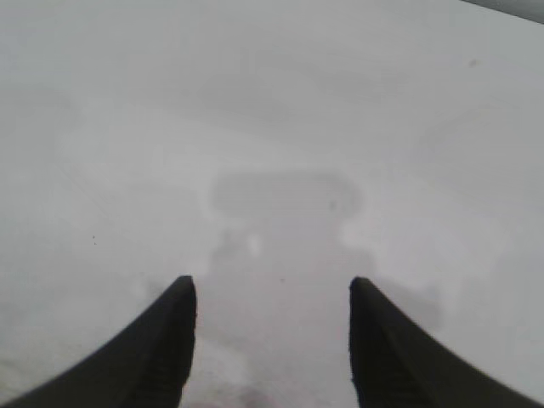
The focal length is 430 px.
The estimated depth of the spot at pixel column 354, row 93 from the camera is 11.2 inches.
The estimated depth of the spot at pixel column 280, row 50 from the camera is 11.5 inches.
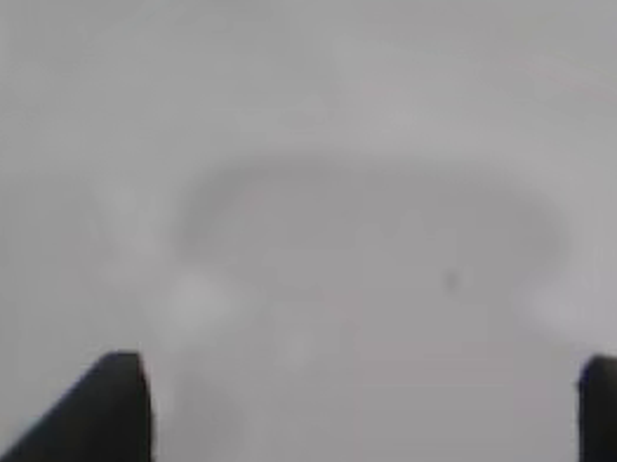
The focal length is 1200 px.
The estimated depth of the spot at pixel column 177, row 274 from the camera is 11.8 inches.
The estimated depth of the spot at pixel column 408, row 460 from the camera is 11.4 inches.
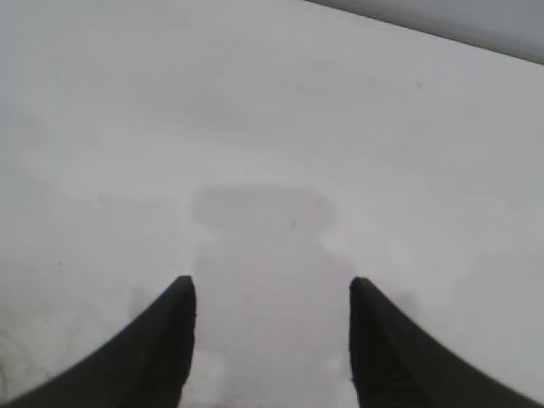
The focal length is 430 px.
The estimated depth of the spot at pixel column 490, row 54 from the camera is 12.5 inches.
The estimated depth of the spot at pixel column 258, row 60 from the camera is 12.1 inches.
